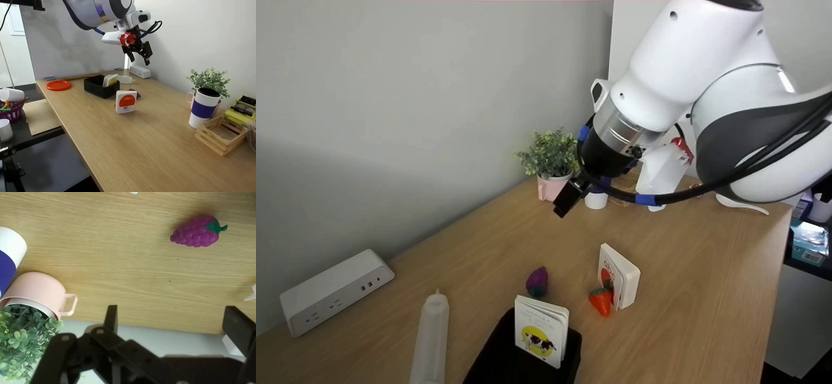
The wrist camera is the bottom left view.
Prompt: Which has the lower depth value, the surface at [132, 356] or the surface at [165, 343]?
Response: the surface at [132, 356]

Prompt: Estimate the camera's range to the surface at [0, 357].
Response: approximately 14.3 inches

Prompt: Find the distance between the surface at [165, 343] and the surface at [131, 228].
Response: approximately 14.9 inches

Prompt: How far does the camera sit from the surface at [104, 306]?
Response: approximately 21.0 inches

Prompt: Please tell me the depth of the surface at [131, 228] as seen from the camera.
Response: approximately 13.6 inches

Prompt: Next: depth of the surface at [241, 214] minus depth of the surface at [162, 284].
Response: approximately -5.4 inches

